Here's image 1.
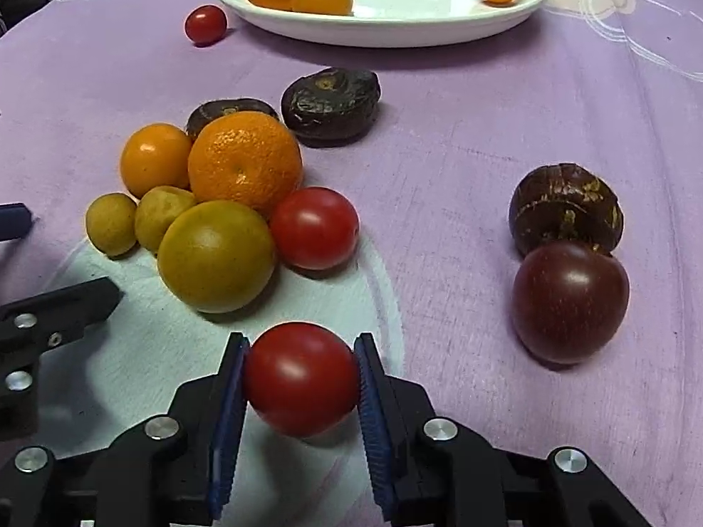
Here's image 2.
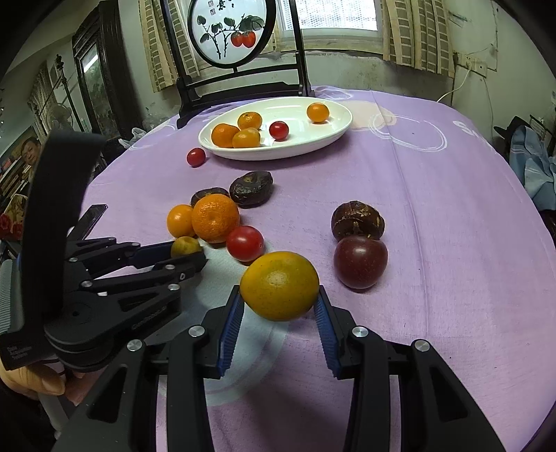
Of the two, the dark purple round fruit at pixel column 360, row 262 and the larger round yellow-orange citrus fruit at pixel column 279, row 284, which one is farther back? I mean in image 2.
The dark purple round fruit.

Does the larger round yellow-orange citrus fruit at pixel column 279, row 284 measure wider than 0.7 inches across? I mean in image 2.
Yes.

